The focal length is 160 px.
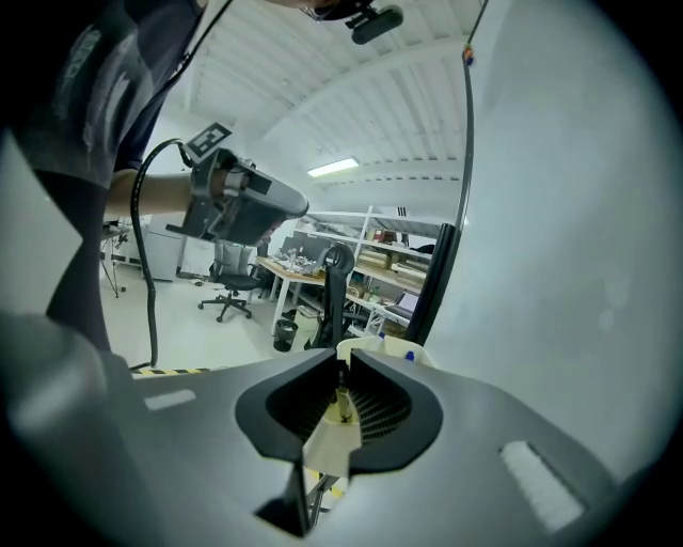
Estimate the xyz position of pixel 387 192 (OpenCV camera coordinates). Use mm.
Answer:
(902, -1569, 2959)

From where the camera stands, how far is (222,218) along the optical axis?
17.3 centimetres

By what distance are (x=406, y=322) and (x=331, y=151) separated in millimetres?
3182

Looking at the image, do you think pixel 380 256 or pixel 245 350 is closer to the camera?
pixel 245 350

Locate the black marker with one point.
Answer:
[339,388]

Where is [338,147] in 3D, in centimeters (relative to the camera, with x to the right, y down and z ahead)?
(-6.8, -225.5, 252.0)

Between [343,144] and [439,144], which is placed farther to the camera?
[343,144]

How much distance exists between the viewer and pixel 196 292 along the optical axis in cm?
173.6

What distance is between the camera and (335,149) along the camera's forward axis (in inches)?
101.99

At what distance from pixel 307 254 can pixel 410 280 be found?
1596 mm

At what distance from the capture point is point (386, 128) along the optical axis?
169.5cm

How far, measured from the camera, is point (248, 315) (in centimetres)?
175.6

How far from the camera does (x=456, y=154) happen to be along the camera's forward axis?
5.164ft

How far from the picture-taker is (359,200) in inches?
135.62

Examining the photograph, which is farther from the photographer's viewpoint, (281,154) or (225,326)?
(281,154)

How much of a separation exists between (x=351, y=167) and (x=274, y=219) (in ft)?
11.424

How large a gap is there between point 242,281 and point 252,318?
476 mm

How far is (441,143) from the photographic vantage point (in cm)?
153.8
